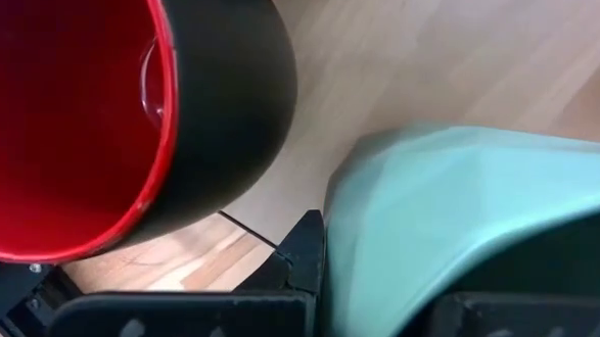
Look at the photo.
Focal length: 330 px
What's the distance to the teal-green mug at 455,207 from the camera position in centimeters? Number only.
7.1
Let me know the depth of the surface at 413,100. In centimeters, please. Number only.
15.1
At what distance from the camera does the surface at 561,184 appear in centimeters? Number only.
7.0
